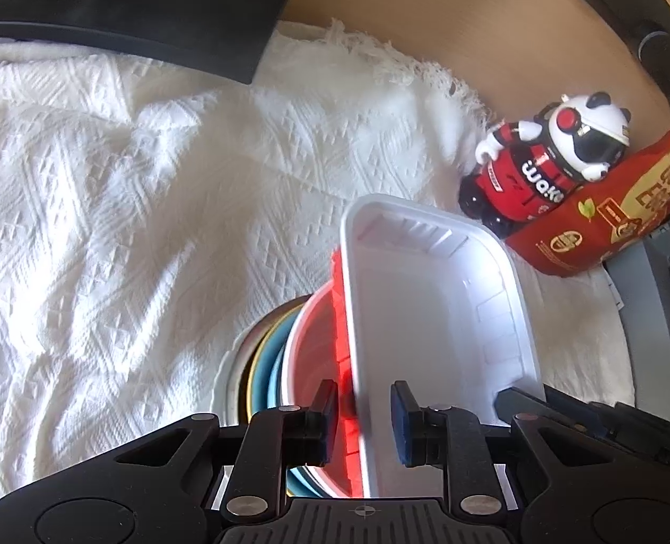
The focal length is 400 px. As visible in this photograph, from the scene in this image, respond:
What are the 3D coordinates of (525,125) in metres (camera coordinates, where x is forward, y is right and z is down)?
(0.384, 0.207, -0.166)

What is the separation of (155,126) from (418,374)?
26.7 cm

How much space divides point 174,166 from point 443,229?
0.663 feet

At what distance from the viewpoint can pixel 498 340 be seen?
0.657 feet

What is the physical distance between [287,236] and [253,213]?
0.122ft

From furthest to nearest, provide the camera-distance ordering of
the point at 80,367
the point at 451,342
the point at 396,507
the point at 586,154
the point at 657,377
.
the point at 657,377 → the point at 586,154 → the point at 80,367 → the point at 451,342 → the point at 396,507

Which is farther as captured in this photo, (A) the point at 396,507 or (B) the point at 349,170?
(B) the point at 349,170

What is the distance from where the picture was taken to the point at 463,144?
0.464 meters

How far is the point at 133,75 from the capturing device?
265 millimetres

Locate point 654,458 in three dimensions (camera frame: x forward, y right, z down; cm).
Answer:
(14.2, 16.8, 9.7)

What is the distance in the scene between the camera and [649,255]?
508mm

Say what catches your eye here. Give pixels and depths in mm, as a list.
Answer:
- white knitted cloth (97, 209): 241 mm
- white rectangular plastic tray (431, 316): 203 mm

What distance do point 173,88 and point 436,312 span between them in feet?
0.897

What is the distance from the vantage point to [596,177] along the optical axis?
354 mm

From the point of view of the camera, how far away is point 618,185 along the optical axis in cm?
36.2

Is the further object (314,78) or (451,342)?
(314,78)

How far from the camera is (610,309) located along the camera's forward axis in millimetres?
537

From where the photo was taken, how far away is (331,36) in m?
0.359
